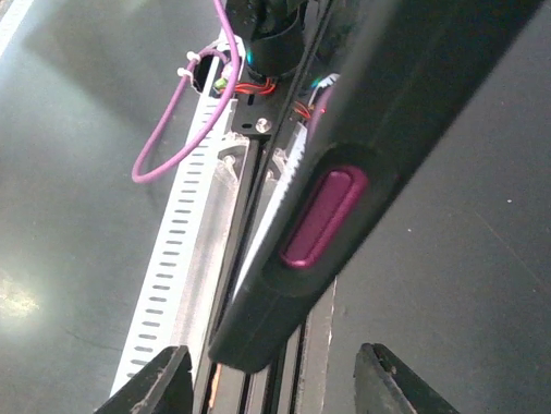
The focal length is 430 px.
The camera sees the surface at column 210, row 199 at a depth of 418 millimetres.
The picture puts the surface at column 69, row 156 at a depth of 482 millimetres.
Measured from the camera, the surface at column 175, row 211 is 418 millimetres away.
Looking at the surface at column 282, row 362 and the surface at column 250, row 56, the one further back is the surface at column 250, row 56.
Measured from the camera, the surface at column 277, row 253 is 54 millimetres away.
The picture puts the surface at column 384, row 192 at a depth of 46 millimetres.
